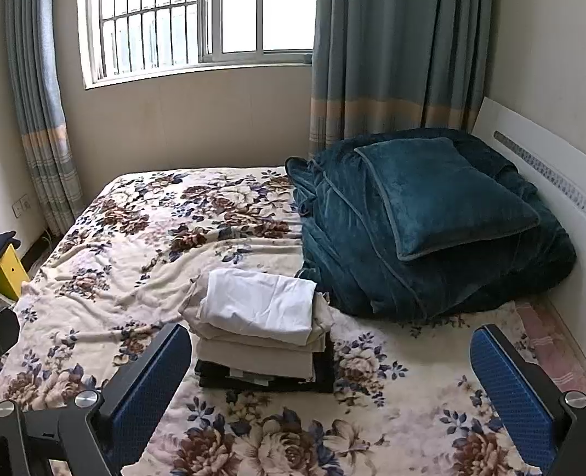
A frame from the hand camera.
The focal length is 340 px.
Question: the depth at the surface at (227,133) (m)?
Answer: That's 1.631 meters.

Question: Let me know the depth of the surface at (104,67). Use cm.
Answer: It's 157.1 centimeters away.

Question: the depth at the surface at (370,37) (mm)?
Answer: Roughly 1270 millimeters.

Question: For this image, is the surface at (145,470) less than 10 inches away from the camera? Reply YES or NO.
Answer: NO

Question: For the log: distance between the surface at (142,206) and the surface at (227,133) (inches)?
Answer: Straight line: 23.6 inches.

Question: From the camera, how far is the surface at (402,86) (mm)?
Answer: It's roughly 1398 millimeters from the lens.

